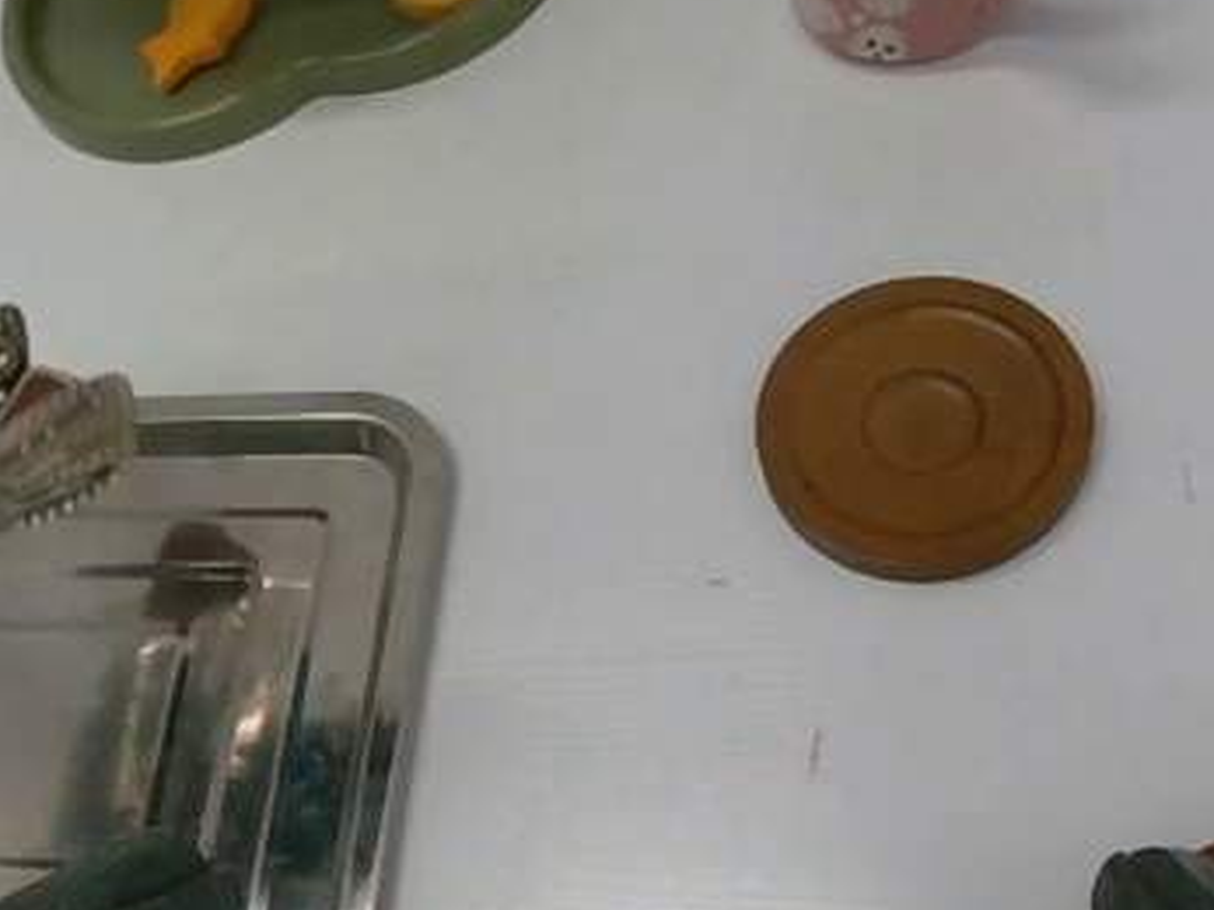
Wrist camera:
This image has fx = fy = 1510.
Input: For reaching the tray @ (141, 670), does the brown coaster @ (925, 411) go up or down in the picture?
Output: down
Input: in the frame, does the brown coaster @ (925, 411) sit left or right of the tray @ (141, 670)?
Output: right
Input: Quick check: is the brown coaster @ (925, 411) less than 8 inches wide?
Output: yes
